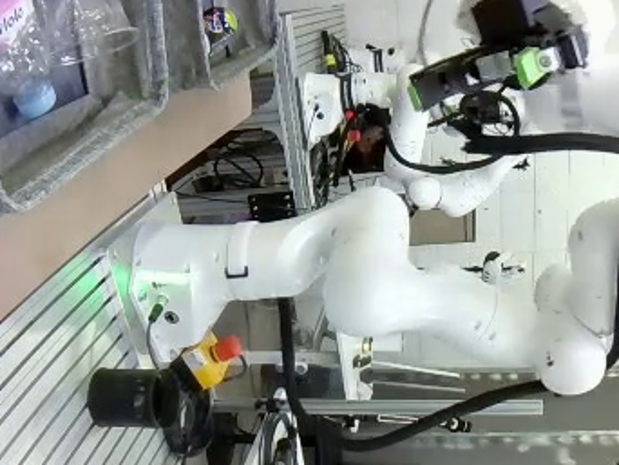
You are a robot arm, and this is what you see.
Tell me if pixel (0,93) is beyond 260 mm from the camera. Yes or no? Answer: yes
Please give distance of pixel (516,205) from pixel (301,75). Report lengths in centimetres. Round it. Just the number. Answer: 208
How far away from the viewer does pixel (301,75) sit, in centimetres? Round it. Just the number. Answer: 197
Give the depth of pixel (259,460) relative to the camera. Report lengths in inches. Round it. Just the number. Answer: 44
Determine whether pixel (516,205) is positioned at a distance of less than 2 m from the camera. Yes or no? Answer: no
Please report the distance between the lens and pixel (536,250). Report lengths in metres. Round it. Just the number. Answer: 3.69
